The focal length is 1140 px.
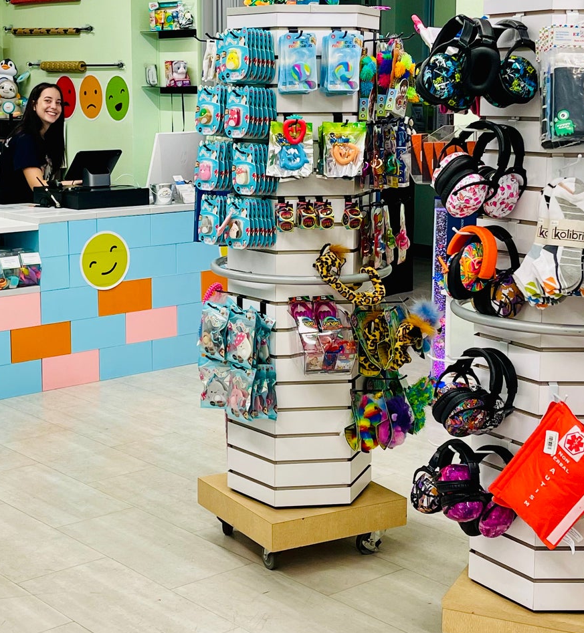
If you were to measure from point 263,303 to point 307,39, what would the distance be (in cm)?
83

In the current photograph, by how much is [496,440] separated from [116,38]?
19.6ft

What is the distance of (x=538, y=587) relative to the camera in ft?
9.64

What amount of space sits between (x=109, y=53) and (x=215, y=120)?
16.5ft

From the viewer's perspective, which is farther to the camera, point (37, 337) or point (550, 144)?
point (37, 337)

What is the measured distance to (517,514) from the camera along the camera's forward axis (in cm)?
290

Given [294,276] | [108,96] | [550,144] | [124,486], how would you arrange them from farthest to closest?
[108,96], [124,486], [294,276], [550,144]

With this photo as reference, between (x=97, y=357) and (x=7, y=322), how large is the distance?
0.61 metres

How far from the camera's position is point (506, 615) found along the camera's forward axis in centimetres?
295

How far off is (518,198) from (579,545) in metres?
0.89

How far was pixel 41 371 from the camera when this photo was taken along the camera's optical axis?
594 cm

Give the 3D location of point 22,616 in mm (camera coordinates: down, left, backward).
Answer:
(891, 800, -3352)

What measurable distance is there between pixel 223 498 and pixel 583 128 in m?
1.86

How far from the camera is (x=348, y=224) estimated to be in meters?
3.60

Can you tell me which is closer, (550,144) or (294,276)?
(550,144)

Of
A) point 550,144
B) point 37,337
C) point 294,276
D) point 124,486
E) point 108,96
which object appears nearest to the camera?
point 550,144

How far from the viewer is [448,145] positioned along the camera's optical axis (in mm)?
3025

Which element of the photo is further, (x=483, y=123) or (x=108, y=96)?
(x=108, y=96)

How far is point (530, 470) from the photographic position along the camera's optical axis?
2812 millimetres

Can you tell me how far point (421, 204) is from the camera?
10492 millimetres

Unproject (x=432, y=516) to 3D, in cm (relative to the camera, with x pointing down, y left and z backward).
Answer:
(76, -53, -433)

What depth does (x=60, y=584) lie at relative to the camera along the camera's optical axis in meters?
3.59

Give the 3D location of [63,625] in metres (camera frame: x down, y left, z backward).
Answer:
(0.90, 0.67, -3.30)
